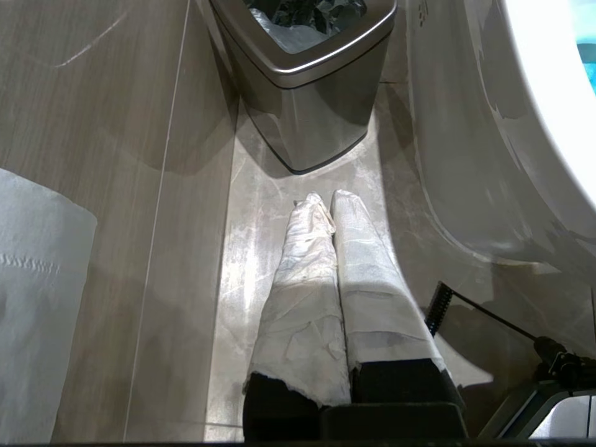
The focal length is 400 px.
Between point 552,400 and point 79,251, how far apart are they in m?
0.473

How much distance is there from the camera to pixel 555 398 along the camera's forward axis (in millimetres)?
420

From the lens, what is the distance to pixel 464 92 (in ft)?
1.794

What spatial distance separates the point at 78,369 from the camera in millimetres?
315

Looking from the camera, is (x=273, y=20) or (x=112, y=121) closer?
(x=112, y=121)

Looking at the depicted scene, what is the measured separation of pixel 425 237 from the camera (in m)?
0.739

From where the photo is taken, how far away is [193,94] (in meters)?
0.550

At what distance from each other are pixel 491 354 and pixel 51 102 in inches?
28.32

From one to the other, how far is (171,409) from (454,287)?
0.502 metres

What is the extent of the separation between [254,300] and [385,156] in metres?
0.366

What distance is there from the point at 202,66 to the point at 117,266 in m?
0.342

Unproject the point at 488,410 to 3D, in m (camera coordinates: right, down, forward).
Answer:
(0.315, 0.309, 0.664)

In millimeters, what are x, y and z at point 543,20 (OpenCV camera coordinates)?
(186, -154, 308)

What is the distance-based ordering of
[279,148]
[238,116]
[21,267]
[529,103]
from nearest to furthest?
[21,267], [529,103], [279,148], [238,116]

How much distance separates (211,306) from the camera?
0.664m

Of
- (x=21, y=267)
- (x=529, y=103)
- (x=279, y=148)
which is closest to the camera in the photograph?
(x=21, y=267)

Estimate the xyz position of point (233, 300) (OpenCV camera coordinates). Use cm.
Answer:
(-11.4, 13.5, 70.3)

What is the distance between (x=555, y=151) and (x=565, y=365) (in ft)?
1.139

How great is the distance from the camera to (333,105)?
21.84 inches

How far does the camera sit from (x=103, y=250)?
13.52 inches

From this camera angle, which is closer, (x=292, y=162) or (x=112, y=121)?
(x=112, y=121)

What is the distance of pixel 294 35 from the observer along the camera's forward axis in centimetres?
52.8

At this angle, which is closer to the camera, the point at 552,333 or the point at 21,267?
the point at 21,267
